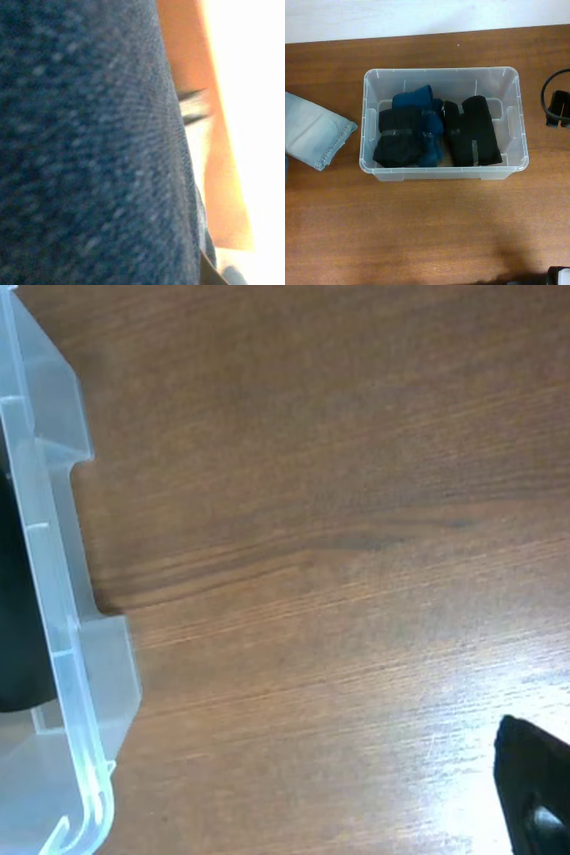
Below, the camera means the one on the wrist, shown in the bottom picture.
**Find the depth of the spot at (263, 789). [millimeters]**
335 mm.

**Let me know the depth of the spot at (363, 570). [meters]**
0.331 m.

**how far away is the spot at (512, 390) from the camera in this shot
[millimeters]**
329 mm.

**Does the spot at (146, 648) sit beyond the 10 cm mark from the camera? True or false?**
True.

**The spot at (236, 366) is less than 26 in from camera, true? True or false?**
True.

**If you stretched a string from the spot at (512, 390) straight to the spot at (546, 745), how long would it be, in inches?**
11.5 in.

